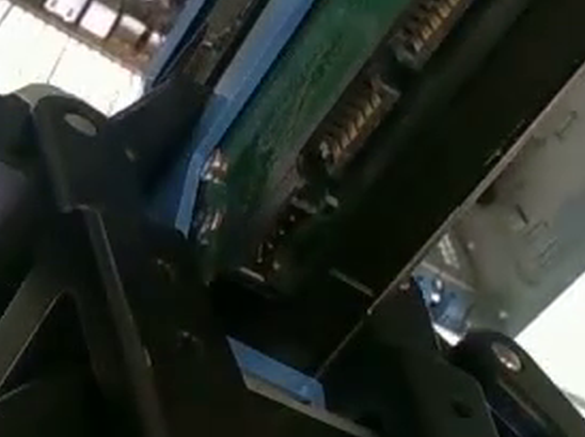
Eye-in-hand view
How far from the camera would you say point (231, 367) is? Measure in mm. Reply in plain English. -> Relative to the camera, point (231, 367) sits at a depth of 85 mm.
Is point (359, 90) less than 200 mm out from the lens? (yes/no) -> Yes
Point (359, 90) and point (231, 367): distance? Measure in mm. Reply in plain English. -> From point (359, 90) to point (231, 367) it is 40 mm.
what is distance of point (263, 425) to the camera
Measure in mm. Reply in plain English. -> Looking through the camera, point (263, 425) is about 80 mm away.
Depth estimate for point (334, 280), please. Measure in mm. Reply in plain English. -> Seen from the camera, point (334, 280) lies at a depth of 115 mm.
